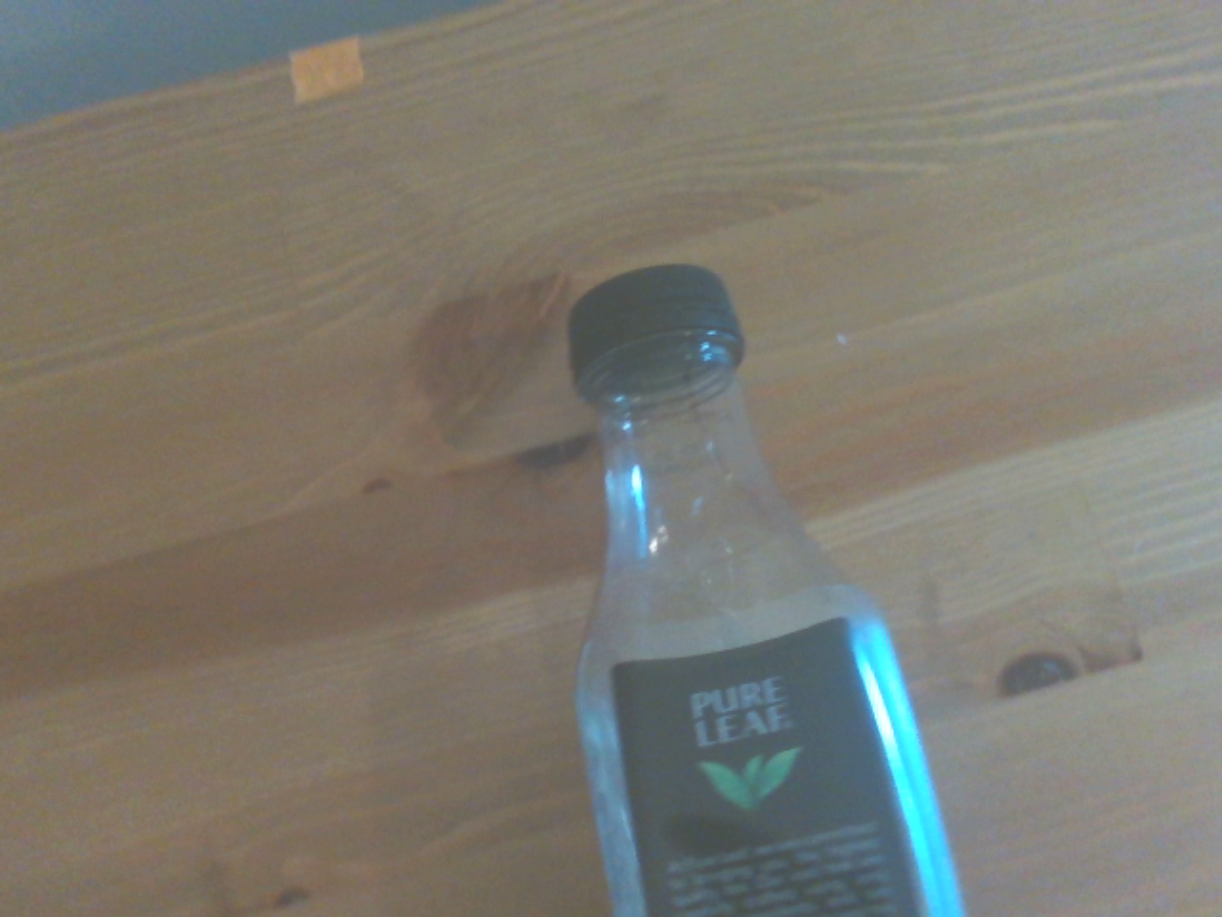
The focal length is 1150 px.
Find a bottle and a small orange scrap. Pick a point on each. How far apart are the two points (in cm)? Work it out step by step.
Bottle: pixel (749, 736), depth ≈ 20.5 cm
Small orange scrap: pixel (327, 71), depth ≈ 34.0 cm
Offset across the image ≈ 19.6 cm
Depth offset = 34.0 − 20.5 = 13.5 cm
Straight-line distance = √(offset across the image² + depth offset²) = √(19.6² + 13.5²) = 23.8 cm
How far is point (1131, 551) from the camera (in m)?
0.297
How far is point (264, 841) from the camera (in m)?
0.285
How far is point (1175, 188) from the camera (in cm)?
32.2
